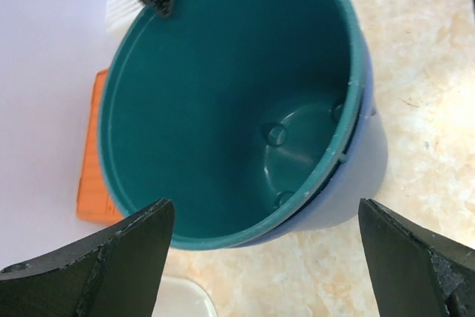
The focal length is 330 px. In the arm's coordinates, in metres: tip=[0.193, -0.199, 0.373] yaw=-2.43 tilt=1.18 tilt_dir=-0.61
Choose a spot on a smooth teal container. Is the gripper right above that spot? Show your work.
Smooth teal container: pixel (236, 82)
Going straight down, the gripper lands at: (397, 233)
Error right in the image ≈ -0.160 m
Error up in the image ≈ 0.195 m
Image right, in the arm's axes = (cos(yaw), sin(yaw)) = (cos(-2.43), sin(-2.43)) = (-0.757, -0.653)
Image up, in the arm's axes = (-sin(yaw), cos(yaw)) = (0.653, -0.757)
Move = error right * image right + error up * image up = -0.160 * (-0.757, -0.653) + 0.195 * (0.653, -0.757) = (0.248, -0.043) m
New position = tip + move = (0.193, -0.199) + (0.248, -0.043) = (0.441, -0.242) m
Length of the move = sqrt(0.248^2 + (-0.043)^2) = 0.252 m
Lined up (within 0.02 m)? 0.252 >= 0.02, so no
